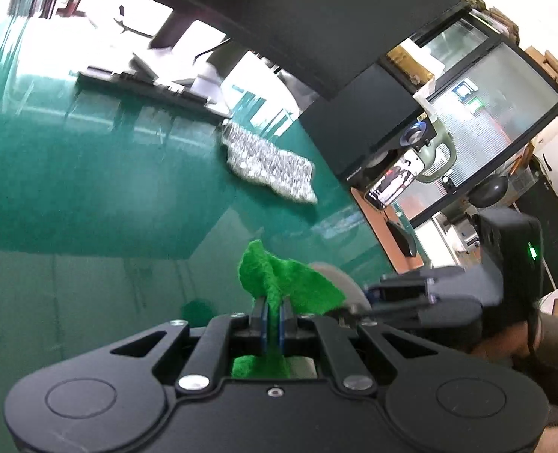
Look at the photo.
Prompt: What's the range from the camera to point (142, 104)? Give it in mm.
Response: 278

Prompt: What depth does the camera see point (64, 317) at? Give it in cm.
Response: 12.1

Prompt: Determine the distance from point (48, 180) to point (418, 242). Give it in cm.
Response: 89.0

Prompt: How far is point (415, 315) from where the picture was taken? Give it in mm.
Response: 170

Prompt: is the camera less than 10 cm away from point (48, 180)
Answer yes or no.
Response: no

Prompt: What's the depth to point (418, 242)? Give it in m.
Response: 0.796

